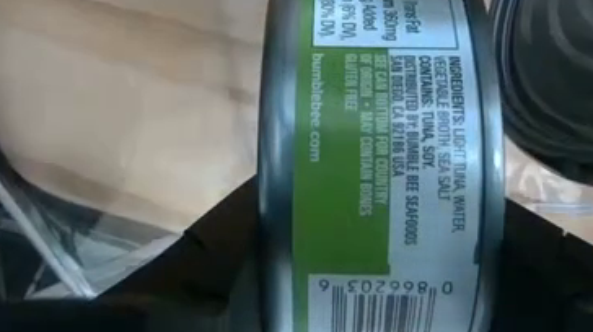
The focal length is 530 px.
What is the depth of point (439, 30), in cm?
7.9
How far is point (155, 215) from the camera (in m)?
0.250
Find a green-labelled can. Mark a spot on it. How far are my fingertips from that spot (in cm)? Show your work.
Where the fingertips would meet: at (361, 187), depth ≈ 11.0 cm
Green-labelled can: at (377, 171), depth ≈ 7.3 cm
Ahead = object depth − fingertip depth = 7.3 − 11.0 = -3.7 cm
Right of the fingertips ≈ -0.1 cm
Down from the fingertips ≈ -0.8 cm
Total distance = √(ahead² + right² + down²) = √((-3.7)² + (-0.1)² + (-0.8)²) = 3.8 cm
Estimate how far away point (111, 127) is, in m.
0.212
